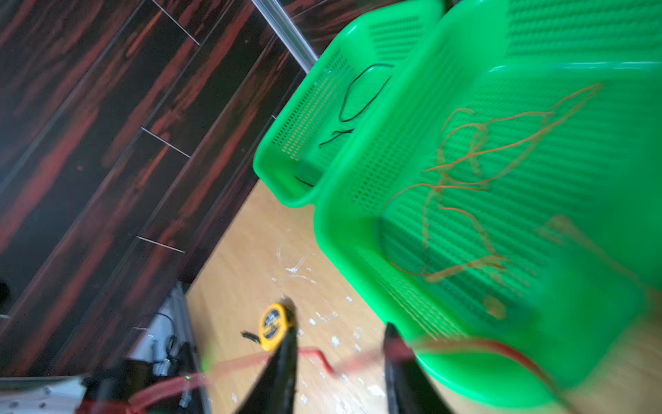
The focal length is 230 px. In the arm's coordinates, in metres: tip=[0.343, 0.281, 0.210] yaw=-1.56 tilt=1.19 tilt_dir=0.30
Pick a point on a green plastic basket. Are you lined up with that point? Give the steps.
Green plastic basket: at (507, 55)
Going straight down, the gripper lands at: (452, 364)
Gap right in the image ≈ 0.171 m
Gap up in the image ≈ 0.321 m
Image right, in the arm's axes = (cos(yaw), sin(yaw)) = (cos(-1.56), sin(-1.56)) = (0.011, -1.000)
Image up, in the arm's axes = (-sin(yaw), cos(yaw)) = (1.000, 0.011)
Move = gap right × image right + gap up × image up = 0.171 × (0.011, -1.000) + 0.321 × (1.000, 0.011) = (0.323, -0.167) m
Target = tip + move = (0.343, 0.281) + (0.323, -0.167) = (0.666, 0.114) m
Length of the move = √(0.323² + (-0.167)²) = 0.364 m
Lined up (within 0.02 m)? 0.364 ≥ 0.02, so no
